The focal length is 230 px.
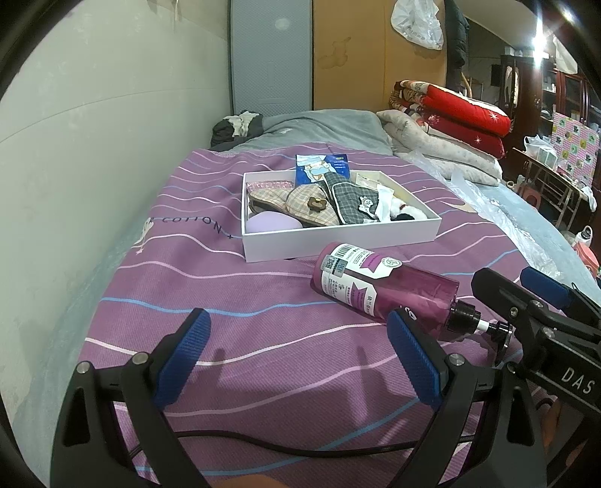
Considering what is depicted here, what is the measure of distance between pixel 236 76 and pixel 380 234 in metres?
1.182

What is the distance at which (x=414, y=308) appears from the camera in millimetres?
160

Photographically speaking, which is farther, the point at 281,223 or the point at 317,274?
the point at 281,223

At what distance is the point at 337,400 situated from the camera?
0.120 metres

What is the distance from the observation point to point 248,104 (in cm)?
104.0

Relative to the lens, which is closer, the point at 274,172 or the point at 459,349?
the point at 459,349

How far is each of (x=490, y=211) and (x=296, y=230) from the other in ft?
2.034

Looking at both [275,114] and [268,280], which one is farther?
[275,114]

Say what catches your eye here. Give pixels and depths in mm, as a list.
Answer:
- black-and-white plush [404,210]: 294 mm
- purple striped bedspread [225,300]: 194 mm
- white shallow box [338,237]: 258 mm
- grey checked pouch [351,201]: 282 mm

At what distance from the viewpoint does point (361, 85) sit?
0.953 metres

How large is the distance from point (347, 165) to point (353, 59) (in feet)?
3.141

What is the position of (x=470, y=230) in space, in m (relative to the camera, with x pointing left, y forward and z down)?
(-0.271, 0.287, -0.027)

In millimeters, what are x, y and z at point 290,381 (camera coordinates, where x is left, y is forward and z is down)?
(4, 135, 89)

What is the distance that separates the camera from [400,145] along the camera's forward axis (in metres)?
0.827

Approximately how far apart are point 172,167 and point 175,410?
2.127 feet

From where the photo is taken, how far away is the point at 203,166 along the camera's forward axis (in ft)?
1.467

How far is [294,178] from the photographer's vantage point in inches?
15.67

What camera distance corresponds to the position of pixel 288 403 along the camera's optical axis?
0.394 ft
